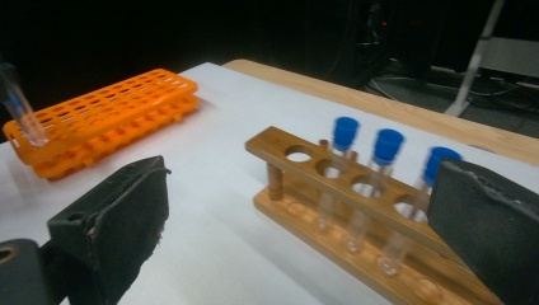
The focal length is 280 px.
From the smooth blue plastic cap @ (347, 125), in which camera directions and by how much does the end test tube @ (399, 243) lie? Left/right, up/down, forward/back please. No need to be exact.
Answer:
Right by 4 cm, down by 8 cm and forward by 1 cm.
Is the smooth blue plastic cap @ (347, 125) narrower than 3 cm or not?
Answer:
Yes.
